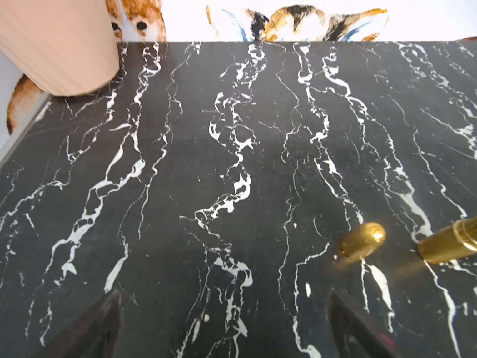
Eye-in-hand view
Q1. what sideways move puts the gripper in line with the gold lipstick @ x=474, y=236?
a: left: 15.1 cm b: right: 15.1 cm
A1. b

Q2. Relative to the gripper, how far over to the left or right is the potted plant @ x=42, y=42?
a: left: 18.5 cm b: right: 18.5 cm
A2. a

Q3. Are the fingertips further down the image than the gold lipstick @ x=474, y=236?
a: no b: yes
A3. b

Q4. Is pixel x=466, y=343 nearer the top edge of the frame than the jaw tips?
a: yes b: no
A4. b

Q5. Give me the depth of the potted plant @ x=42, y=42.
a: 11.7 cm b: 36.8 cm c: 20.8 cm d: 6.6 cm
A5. c

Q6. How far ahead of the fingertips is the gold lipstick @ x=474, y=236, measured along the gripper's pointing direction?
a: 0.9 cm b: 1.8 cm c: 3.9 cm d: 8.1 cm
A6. c

